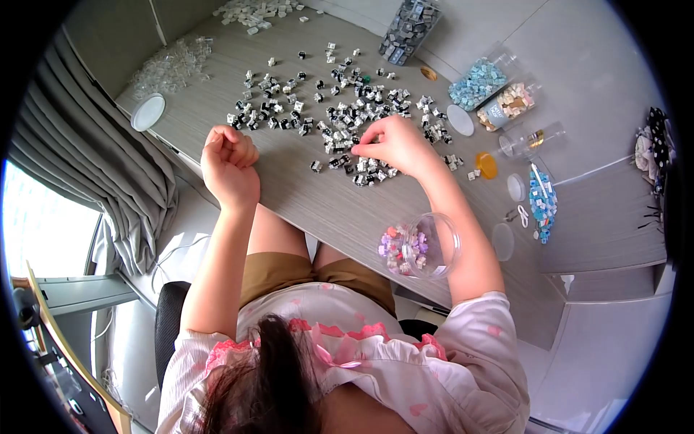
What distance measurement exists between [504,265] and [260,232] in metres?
0.544

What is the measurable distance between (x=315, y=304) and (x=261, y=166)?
0.764 feet

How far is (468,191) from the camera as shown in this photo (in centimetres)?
39.7

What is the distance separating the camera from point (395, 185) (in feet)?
1.168

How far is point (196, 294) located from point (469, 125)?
2.024ft

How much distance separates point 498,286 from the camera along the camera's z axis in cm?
28.0

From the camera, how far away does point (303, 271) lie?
455mm

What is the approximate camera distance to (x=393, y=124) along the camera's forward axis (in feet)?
0.909

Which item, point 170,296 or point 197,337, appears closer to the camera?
point 197,337

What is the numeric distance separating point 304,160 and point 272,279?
0.241m

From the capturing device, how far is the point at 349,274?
47.9cm

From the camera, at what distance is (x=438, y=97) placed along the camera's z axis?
16.71 inches

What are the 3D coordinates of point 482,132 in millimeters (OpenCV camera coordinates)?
(344, -204, 444)

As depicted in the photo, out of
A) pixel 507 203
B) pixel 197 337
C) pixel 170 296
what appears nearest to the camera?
pixel 197 337

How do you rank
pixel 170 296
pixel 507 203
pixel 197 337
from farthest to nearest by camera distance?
pixel 507 203 → pixel 170 296 → pixel 197 337

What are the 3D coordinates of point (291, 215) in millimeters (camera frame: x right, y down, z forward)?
(-74, 1, 312)

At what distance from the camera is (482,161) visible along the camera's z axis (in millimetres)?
410

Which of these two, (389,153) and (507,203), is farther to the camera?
(507,203)

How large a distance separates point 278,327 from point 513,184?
590 mm

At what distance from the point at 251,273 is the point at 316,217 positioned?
0.204m

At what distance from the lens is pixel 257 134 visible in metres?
0.321

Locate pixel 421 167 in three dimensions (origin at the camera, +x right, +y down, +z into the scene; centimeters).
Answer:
(10.1, -6.1, 27.0)

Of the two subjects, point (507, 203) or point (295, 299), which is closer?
point (295, 299)
